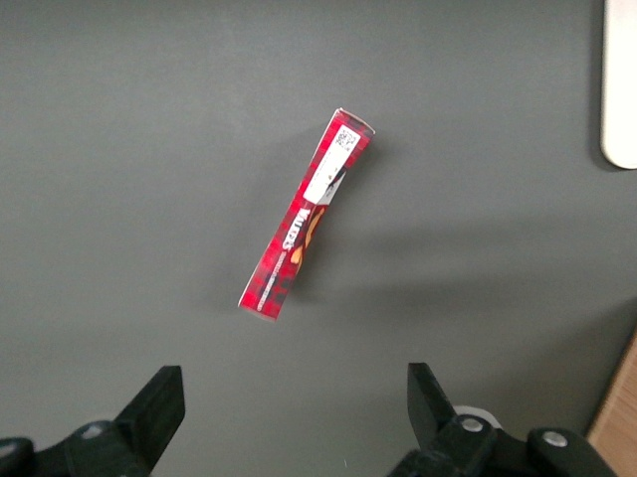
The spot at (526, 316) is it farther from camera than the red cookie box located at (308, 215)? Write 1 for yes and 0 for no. 1
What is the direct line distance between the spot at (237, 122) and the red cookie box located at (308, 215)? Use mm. About 163 millimetres, straight-line.
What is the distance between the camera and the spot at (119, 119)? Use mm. Somewhere near 439 millimetres.
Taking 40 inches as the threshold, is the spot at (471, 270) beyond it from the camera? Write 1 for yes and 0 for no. 0
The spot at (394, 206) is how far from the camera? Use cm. Maybe 45.3 centimetres.
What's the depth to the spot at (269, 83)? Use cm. 42.7 centimetres from the camera.
